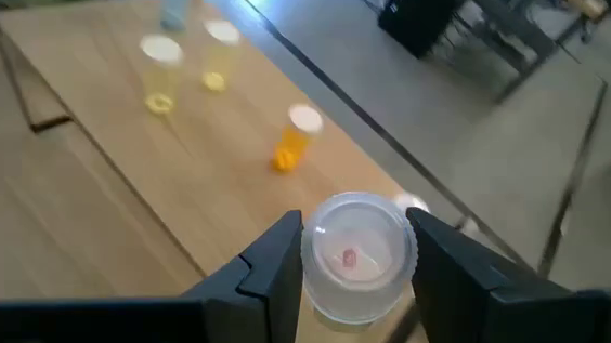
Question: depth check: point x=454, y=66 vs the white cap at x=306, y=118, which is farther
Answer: Point x=454, y=66 lies farther out.

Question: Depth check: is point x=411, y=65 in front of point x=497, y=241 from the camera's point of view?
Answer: no

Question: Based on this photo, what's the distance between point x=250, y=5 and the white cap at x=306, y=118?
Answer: Estimated: 2.31 m.

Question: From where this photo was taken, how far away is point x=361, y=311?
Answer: Somewhere near 0.09 m.

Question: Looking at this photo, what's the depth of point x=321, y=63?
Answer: Approximately 2.19 m.

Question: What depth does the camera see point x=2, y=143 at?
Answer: 0.39 m or so.

